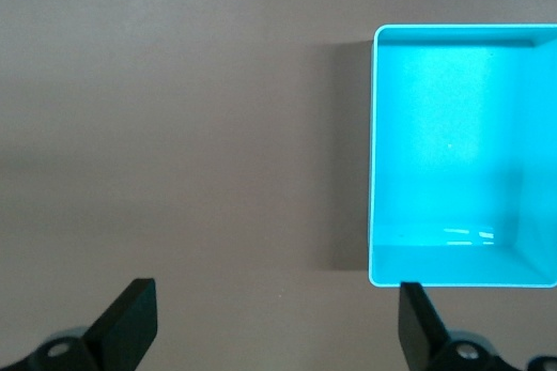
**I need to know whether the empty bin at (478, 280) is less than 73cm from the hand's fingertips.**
yes

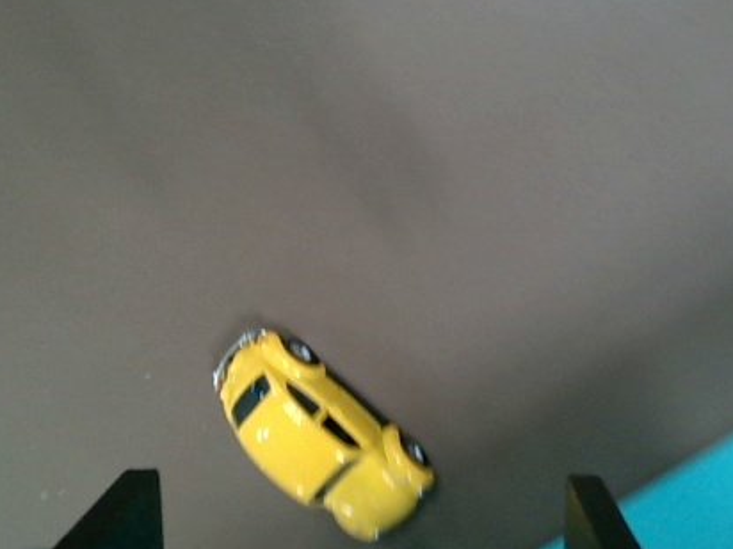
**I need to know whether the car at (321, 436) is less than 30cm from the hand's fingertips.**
yes

